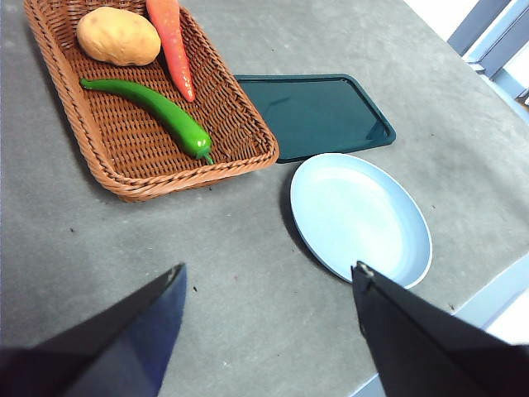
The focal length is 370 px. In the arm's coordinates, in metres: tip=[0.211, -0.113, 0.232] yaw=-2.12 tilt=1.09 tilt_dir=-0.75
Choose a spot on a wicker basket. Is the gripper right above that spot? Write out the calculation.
Wicker basket: pixel (100, 158)
Where the gripper would land: below the picture
Offset right in the picture ≈ -0.099 m
Offset up in the picture ≈ 0.168 m
Picture right, in the arm's axes = (cos(yaw), sin(yaw)) = (cos(-2.12), sin(-2.12)) = (-0.522, -0.853)
Picture up, in the arm's axes = (-sin(yaw), cos(yaw)) = (0.853, -0.522)
Move = offset right × picture right + offset up × picture up = -0.099 × (-0.522, -0.853) + 0.168 × (0.853, -0.522) = (0.195, -0.003) m
Target = tip + move = (0.211, -0.113) + (0.195, -0.003) = (0.406, -0.116) m
Length of the move = √(0.195² + (-0.003)²) = 0.195 m
Lined up (within 0.02 m)? 0.195 ≥ 0.02, so no
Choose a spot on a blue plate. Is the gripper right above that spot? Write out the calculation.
Blue plate: pixel (361, 217)
Where the gripper would land: below the picture
Offset right in the picture ≈ 0.208 m
Offset up in the picture ≈ 0.233 m
Picture right, in the arm's axes = (cos(yaw), sin(yaw)) = (cos(-2.12), sin(-2.12)) = (-0.522, -0.853)
Picture up, in the arm's axes = (-sin(yaw), cos(yaw)) = (0.853, -0.522)
Move = offset right × picture right + offset up × picture up = 0.208 × (-0.522, -0.853) + 0.233 × (0.853, -0.522) = (0.090, -0.299) m
Target = tip + move = (0.211, -0.113) + (0.090, -0.299) = (0.301, -0.412) m
Length of the move = √(0.090² + (-0.299)²) = 0.312 m
Lined up (within 0.02 m)? 0.312 ≥ 0.02, so no
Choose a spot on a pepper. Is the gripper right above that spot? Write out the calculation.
Pepper: pixel (158, 110)
Where the gripper would land: below the picture
Offset right in the picture ≈ -0.068 m
Offset up in the picture ≈ 0.280 m
Picture right, in the arm's axes = (cos(yaw), sin(yaw)) = (cos(-2.12), sin(-2.12)) = (-0.522, -0.853)
Picture up, in the arm's axes = (-sin(yaw), cos(yaw)) = (0.853, -0.522)
Move = offset right × picture right + offset up × picture up = -0.068 × (-0.522, -0.853) + 0.280 × (0.853, -0.522) = (0.274, -0.088) m
Target = tip + move = (0.211, -0.113) + (0.274, -0.088) = (0.485, -0.201) m
Length of the move = √(0.274² + (-0.088)²) = 0.288 m
Lined up (within 0.02 m)? 0.288 ≥ 0.02, so no
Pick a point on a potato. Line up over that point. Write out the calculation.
Potato: pixel (118, 37)
Where the gripper would land: below the picture
Offset right in the picture ≈ -0.128 m
Offset up in the picture ≈ 0.349 m
Picture right, in the arm's axes = (cos(yaw), sin(yaw)) = (cos(-2.12), sin(-2.12)) = (-0.522, -0.853)
Picture up, in the arm's axes = (-sin(yaw), cos(yaw)) = (0.853, -0.522)
Move = offset right × picture right + offset up × picture up = -0.128 × (-0.522, -0.853) + 0.349 × (0.853, -0.522) = (0.365, -0.073) m
Target = tip + move = (0.211, -0.113) + (0.365, -0.073) = (0.576, -0.186) m
Length of the move = √(0.365² + (-0.073)²) = 0.372 m
Already lined up (within 0.02 m)? 0.372 ≥ 0.02, so no
